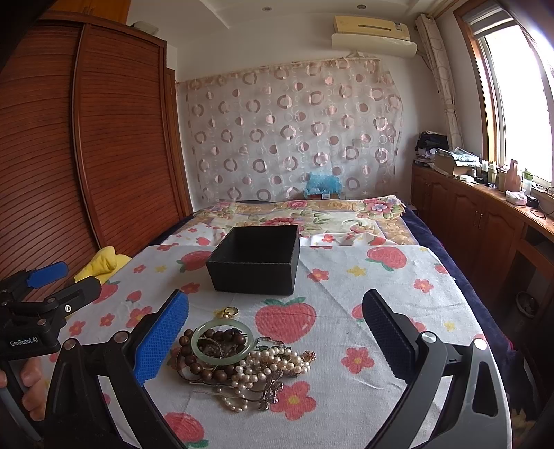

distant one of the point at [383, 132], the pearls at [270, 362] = point at [383, 132]
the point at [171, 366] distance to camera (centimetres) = 20
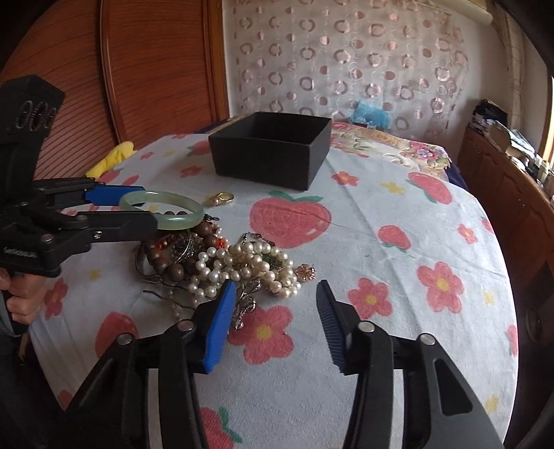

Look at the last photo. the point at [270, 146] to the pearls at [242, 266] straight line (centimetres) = 14
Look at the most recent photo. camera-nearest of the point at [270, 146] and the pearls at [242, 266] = pearls at [242, 266]
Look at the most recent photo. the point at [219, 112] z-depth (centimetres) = 127
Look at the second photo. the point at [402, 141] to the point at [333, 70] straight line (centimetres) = 103
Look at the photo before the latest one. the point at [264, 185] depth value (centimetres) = 221
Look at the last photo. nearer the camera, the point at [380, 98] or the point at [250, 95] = point at [380, 98]
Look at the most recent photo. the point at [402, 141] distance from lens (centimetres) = 107
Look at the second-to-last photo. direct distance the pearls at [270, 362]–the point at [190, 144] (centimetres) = 244
